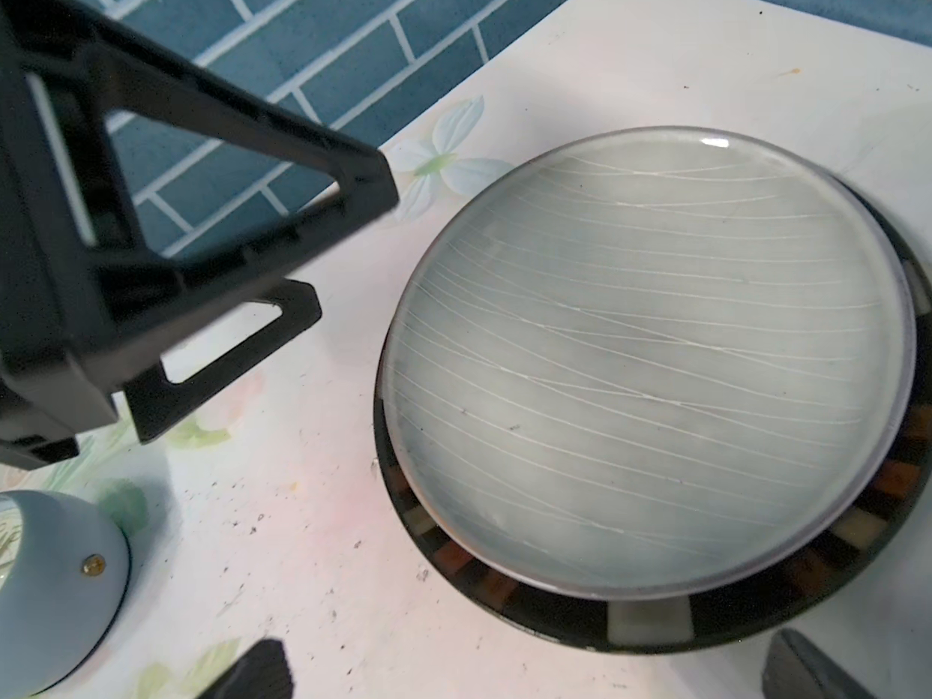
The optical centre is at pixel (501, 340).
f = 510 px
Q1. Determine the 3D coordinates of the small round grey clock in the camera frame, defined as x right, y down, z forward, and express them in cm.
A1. (-21.6, 9.0, 21.2)

